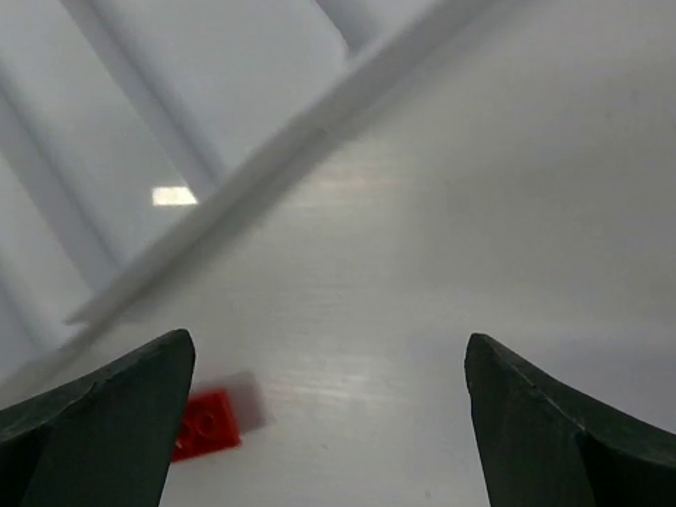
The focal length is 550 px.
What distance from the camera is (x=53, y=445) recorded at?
0.269 feet

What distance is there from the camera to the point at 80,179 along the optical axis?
326 millimetres

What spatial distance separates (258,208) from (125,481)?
0.20 m

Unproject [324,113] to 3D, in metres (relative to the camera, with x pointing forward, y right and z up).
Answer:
(0.259, -0.006, 0.065)

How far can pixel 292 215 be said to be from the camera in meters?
0.29

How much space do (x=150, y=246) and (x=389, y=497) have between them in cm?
17.9

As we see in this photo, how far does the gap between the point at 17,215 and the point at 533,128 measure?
30.2 cm

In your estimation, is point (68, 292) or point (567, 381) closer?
point (567, 381)

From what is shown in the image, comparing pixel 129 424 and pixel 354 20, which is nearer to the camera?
pixel 129 424

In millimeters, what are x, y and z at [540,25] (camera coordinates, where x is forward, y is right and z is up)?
(258, 94, 106)

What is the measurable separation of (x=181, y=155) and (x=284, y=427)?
0.524 ft

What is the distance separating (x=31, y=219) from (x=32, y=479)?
302 millimetres

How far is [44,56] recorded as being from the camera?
0.33m

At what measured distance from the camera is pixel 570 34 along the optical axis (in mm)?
255

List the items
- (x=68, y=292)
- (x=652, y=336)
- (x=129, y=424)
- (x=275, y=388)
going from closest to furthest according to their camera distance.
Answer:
1. (x=129, y=424)
2. (x=652, y=336)
3. (x=275, y=388)
4. (x=68, y=292)

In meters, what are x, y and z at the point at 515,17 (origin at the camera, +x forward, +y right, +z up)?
(0.261, 0.083, 0.110)

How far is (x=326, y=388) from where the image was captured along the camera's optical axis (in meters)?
0.29

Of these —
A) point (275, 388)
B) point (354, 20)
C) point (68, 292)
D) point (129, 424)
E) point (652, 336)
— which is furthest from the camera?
point (68, 292)

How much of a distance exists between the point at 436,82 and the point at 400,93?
0.02 meters

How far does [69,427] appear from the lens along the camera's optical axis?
0.284 feet

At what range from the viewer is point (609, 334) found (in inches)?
9.97

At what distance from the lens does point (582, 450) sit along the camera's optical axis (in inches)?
2.90
